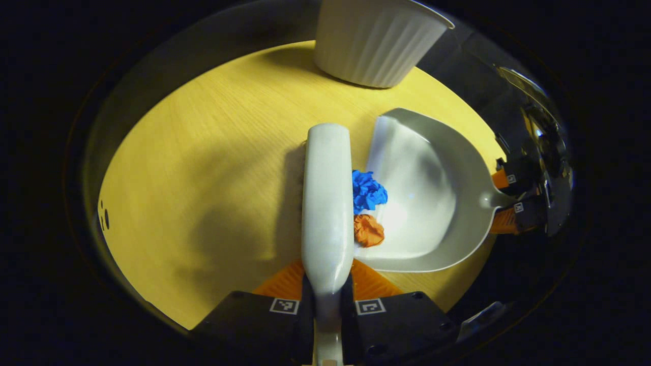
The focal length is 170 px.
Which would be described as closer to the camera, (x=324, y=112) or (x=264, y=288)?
(x=264, y=288)

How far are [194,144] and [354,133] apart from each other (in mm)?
211

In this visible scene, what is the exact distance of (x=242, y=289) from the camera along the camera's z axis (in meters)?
0.13

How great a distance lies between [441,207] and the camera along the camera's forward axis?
176 millimetres

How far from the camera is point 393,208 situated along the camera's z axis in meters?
0.17

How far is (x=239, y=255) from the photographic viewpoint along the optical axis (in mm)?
139

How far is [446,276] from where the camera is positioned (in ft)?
0.48

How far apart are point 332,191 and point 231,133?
0.15 metres

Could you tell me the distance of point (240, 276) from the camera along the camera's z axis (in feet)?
0.43

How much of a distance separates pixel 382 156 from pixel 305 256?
6.06 inches

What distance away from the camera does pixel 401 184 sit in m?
0.18

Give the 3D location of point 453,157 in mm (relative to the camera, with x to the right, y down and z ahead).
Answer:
(189, -47, 182)

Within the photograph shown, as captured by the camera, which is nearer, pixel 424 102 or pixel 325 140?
pixel 325 140

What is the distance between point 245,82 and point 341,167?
23.2 cm

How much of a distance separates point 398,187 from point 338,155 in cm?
9.7

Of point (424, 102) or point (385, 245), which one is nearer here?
point (385, 245)

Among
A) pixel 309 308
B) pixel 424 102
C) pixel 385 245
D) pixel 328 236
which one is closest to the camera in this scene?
pixel 309 308

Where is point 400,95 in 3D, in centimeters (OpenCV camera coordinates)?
(13.6, -18.6, 23.1)

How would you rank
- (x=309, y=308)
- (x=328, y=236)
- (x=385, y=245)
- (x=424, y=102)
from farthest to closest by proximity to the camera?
(x=424, y=102) > (x=385, y=245) > (x=328, y=236) > (x=309, y=308)

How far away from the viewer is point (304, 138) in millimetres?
178

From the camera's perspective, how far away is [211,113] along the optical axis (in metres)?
0.17

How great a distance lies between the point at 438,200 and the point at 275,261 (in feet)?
0.70

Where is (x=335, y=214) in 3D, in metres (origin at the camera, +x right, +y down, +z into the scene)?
(0.008, 0.023, 0.112)
